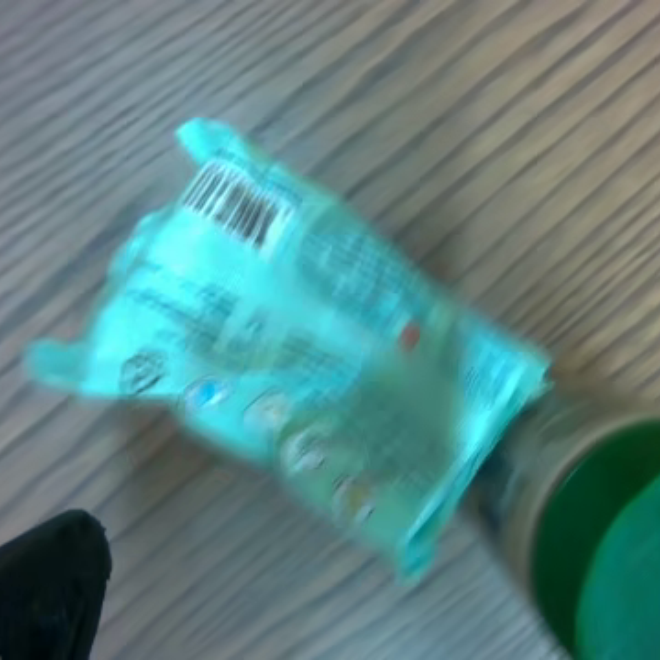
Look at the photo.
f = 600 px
If you crop this photo a little at a time from the top edge, which of the teal packet at pixel (270,327) or the white barcode sticker at pixel (242,204) gets cut off first? -> the white barcode sticker
Reading the picture as a north-up map, is the teal packet at pixel (270,327) further north than the white barcode sticker at pixel (242,204)? -> no
Answer false or true: in the wrist camera view, the gripper is to the right of the white barcode sticker at pixel (242,204). -> true
